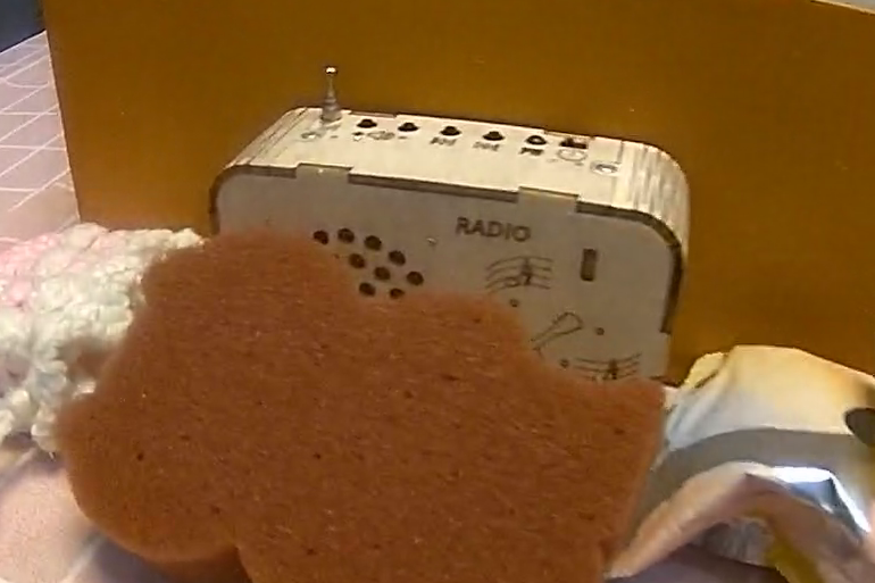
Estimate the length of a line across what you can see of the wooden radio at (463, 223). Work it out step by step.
Physical size ≈ 10.9 cm
Opposite edges: (225, 168), (688, 276)
Size in the image = sqrt((688 - 225)^2 + (276 - 168)^2) = 475 px
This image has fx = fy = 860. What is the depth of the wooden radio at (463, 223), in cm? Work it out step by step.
Depth = focal length * physical size / size in the image = 860 * 10.9 / 475 = 19.7 cm
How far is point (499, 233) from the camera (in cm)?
18.4
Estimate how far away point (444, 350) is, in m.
0.161
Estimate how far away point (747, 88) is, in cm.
17.9
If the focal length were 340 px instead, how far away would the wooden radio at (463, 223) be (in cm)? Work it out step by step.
Depth = focal length * physical size / size in the image = 340 * 10.9 / 475 = 7.8 cm
